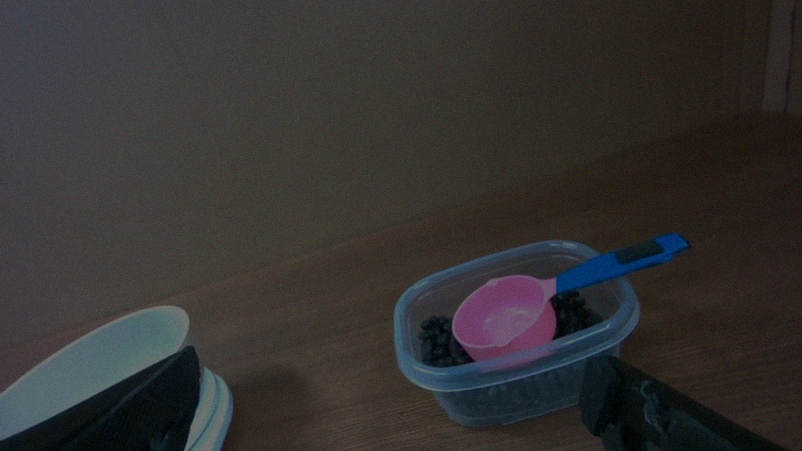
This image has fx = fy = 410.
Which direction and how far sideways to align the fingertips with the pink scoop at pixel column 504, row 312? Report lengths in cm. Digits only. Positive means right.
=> 8.1
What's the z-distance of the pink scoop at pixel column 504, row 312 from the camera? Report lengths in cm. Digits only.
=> 31.1
